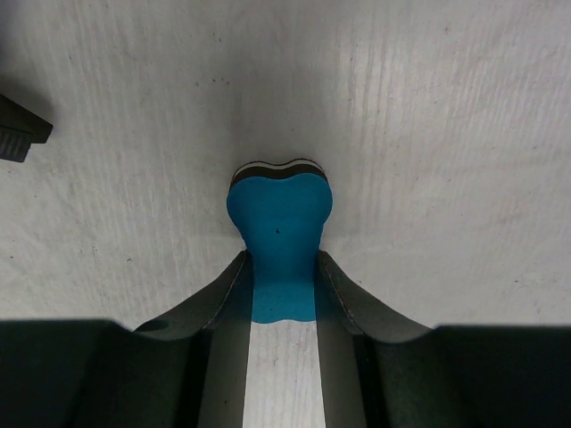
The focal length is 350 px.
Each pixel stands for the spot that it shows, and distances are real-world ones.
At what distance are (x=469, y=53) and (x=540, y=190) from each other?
7.0 cm

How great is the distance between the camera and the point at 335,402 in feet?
0.276

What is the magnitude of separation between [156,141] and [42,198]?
0.061m

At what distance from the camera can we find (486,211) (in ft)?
0.512

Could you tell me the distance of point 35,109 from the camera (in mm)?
134

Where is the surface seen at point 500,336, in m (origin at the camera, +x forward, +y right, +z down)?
(0.034, 0.021, 0.012)

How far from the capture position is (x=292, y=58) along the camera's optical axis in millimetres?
126

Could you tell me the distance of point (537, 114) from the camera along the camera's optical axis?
0.445ft

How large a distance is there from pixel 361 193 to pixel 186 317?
0.098 m

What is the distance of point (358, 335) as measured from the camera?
0.062 m

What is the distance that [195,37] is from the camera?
123mm

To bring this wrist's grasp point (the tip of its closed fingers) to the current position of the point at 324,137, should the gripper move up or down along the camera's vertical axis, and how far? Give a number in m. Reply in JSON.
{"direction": "up", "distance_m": 0.050}

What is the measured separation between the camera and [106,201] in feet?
0.504

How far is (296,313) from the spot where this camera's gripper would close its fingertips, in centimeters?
2.7

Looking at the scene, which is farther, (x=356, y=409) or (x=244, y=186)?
(x=244, y=186)

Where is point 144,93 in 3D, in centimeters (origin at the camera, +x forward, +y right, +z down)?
(13.2, -5.4, -4.8)

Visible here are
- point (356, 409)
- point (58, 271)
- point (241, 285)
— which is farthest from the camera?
point (58, 271)

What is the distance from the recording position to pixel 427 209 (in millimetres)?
155

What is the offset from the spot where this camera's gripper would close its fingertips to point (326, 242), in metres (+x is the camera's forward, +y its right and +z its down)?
(0.015, 0.020, -0.007)

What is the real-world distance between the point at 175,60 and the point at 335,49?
0.191 feet

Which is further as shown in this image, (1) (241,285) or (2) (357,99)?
(2) (357,99)

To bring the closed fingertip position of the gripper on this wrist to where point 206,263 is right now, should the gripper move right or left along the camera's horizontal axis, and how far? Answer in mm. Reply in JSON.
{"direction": "left", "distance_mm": 38}

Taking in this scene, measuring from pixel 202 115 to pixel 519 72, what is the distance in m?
0.121

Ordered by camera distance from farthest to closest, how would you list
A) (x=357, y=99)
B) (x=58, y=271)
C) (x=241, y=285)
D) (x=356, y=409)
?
1. (x=58, y=271)
2. (x=357, y=99)
3. (x=241, y=285)
4. (x=356, y=409)

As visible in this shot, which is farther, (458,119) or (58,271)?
(58,271)

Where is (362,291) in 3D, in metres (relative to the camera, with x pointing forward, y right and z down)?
(0.098, 0.021, 0.020)

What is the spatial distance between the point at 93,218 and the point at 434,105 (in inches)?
6.06
